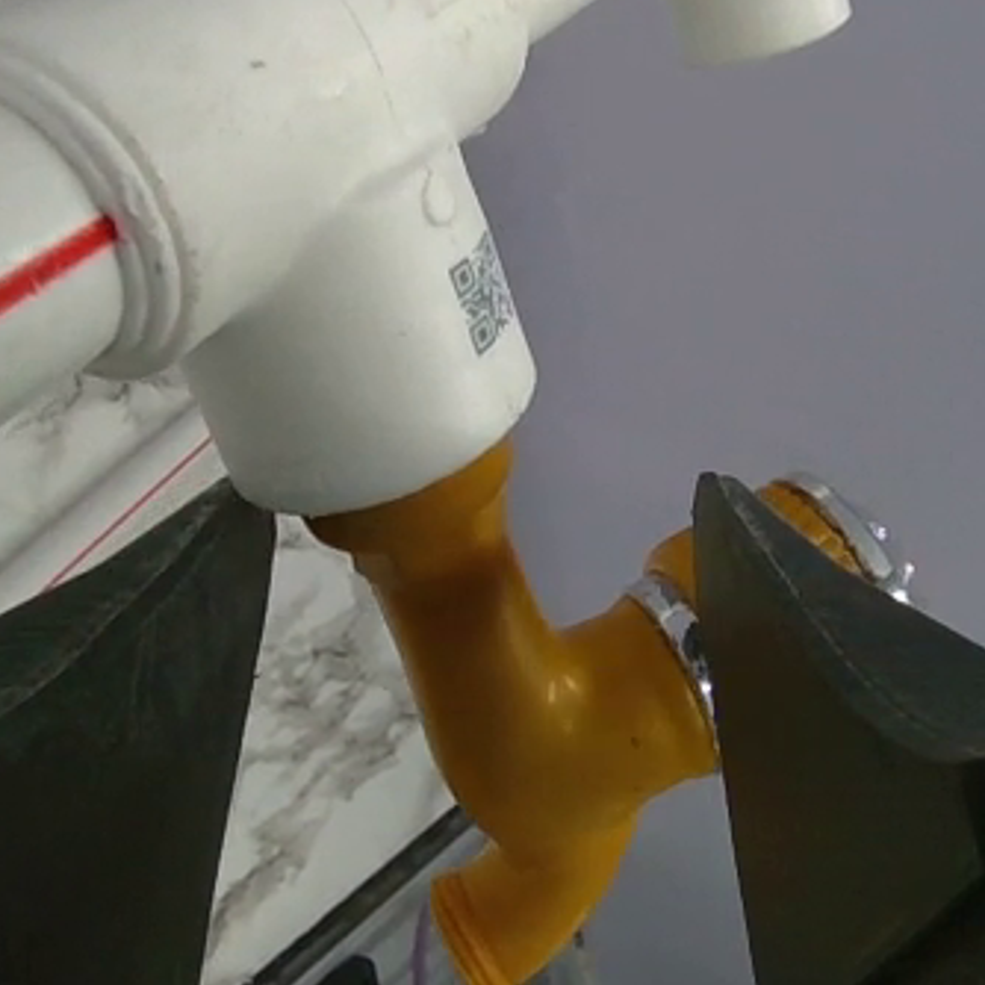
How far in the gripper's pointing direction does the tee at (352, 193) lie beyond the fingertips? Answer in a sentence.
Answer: To be level with the tee at (352, 193), the gripper must still advance 0.6 centimetres.
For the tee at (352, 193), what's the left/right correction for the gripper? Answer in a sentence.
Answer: Taken left-right from the claw, the tee at (352, 193) is located 1.2 centimetres left.
